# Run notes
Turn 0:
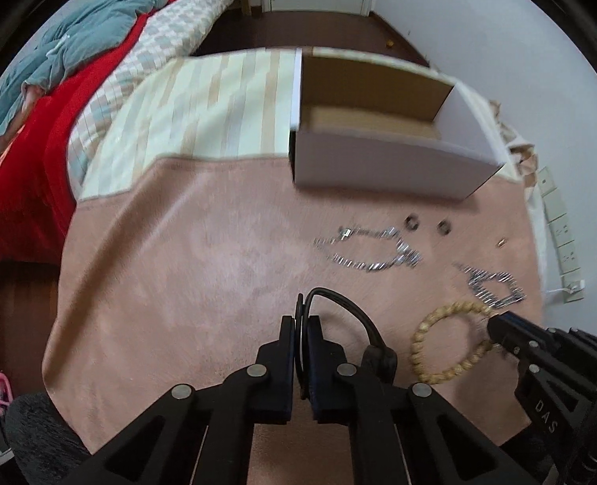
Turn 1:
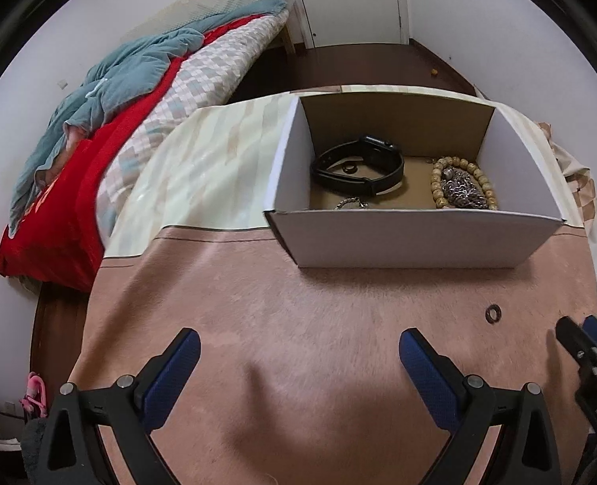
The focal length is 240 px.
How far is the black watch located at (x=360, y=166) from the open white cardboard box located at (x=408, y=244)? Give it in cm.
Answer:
About 10.8 cm.
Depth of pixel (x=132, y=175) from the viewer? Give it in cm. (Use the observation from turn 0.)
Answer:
About 22.1 cm.
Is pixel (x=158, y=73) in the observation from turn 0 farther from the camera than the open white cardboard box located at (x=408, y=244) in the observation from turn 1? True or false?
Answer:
True.
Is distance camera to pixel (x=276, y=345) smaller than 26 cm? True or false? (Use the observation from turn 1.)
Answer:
True.
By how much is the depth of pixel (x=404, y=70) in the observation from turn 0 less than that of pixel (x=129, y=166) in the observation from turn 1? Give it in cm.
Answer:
10.4 cm.
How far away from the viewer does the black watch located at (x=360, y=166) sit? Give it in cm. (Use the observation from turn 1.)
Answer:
About 20.9 cm.
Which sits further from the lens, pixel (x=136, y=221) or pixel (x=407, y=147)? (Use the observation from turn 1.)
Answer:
Pixel (x=136, y=221).
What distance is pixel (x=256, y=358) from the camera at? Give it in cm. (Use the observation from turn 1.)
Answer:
About 14.9 cm.
